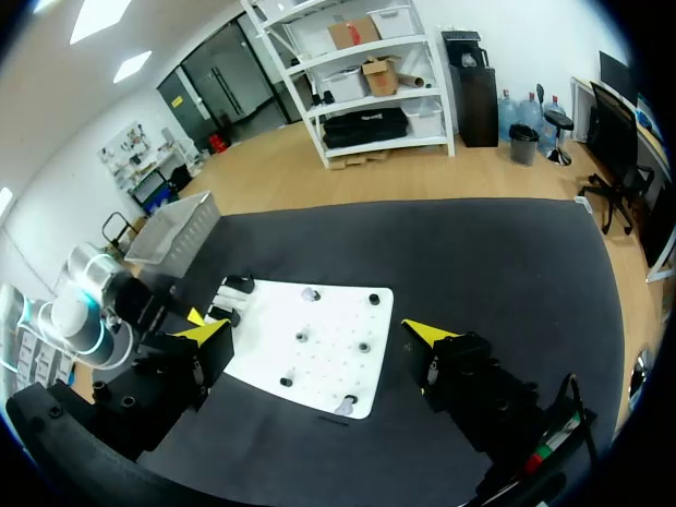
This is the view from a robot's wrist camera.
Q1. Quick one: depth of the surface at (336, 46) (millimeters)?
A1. 1158

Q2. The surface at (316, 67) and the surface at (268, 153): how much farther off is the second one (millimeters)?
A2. 1340

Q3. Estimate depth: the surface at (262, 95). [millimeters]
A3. 3171

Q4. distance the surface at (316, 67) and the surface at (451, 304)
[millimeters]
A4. 2235

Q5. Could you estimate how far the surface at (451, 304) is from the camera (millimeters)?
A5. 245

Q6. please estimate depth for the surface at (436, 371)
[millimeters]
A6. 69

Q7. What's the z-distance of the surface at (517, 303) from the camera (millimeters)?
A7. 210

